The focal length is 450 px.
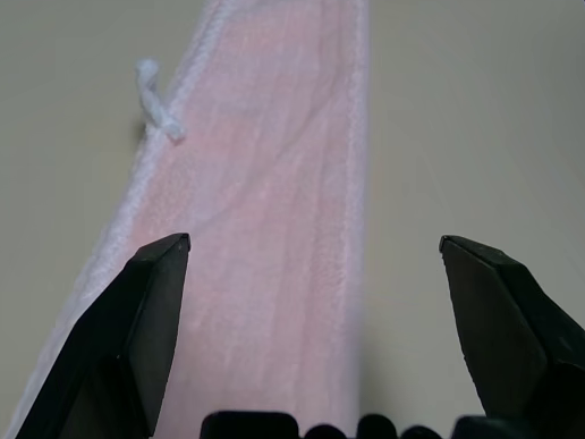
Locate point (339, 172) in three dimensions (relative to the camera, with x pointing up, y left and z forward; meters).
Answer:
(0.024, -0.024, 0.228)

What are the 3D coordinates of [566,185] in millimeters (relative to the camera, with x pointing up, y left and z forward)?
(18, -142, 237)

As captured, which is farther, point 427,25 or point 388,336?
point 427,25

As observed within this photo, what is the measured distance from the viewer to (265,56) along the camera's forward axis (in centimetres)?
28.5

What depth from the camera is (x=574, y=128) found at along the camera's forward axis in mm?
262

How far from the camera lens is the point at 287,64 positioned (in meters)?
0.28

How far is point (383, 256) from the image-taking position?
20.9cm

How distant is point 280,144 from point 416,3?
0.19m

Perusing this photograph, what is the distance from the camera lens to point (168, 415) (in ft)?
0.53

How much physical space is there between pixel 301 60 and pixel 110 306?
234mm

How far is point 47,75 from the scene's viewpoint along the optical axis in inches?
11.18

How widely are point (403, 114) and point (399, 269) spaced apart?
0.11m

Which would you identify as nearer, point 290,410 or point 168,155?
point 290,410

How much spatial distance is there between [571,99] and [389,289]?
0.600ft

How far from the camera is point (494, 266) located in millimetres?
98

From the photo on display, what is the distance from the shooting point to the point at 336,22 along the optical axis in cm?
32.0

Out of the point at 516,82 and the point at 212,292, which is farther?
the point at 516,82
